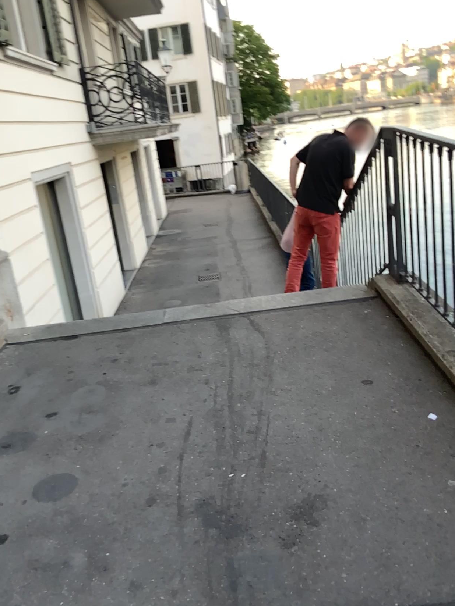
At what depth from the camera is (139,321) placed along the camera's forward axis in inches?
166

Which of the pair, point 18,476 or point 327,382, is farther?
point 327,382

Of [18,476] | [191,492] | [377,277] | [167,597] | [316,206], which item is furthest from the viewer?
[316,206]

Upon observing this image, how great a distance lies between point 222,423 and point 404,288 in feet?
5.13

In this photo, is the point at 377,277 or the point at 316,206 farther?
the point at 316,206

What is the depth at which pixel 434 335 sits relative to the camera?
313 cm

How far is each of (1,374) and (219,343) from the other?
1356 mm

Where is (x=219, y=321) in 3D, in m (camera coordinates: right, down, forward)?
(-0.05, 0.13, 4.06)

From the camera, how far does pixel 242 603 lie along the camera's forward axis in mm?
1838

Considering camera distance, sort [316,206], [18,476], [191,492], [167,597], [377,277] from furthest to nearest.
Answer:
[316,206] > [377,277] > [18,476] > [191,492] > [167,597]

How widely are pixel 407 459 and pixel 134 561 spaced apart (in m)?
1.14

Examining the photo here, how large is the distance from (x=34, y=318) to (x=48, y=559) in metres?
2.88

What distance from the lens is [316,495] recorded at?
2.26m

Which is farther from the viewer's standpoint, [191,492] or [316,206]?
[316,206]

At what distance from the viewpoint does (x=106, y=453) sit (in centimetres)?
266

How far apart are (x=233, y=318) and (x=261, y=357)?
2.29 ft

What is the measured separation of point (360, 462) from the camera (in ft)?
7.91

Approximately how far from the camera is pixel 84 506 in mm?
2341

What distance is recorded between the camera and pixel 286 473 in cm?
240

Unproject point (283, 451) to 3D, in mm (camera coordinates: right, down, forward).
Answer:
(241, 640, 2540)

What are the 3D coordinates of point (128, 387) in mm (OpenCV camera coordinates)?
(-546, 470, 3251)

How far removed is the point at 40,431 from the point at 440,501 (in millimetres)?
1863

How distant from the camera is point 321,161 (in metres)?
4.85
